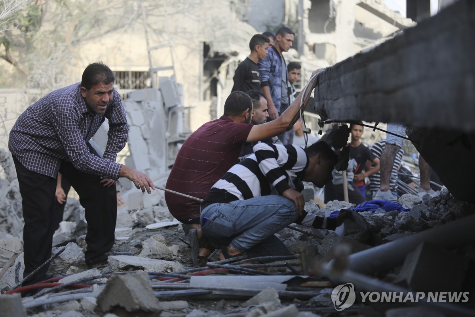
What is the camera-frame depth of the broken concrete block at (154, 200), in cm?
721.9
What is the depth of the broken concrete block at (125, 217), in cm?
659.0
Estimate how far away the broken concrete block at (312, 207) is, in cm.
571.5
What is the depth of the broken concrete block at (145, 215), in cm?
635.5
